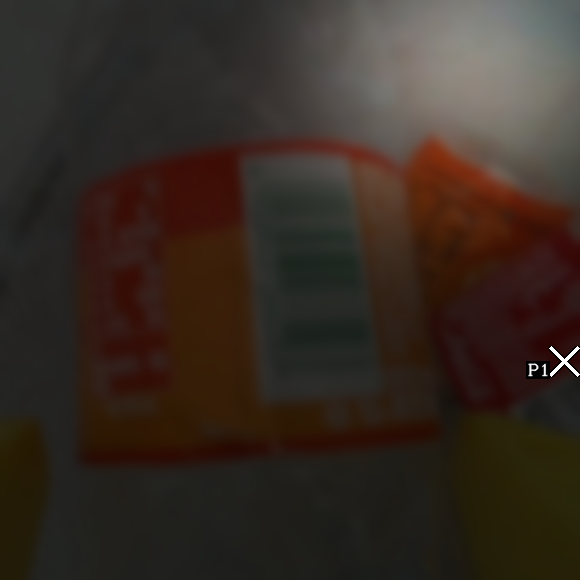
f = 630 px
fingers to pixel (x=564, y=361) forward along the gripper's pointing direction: 5 centimetres
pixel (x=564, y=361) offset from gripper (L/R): right 8 centimetres
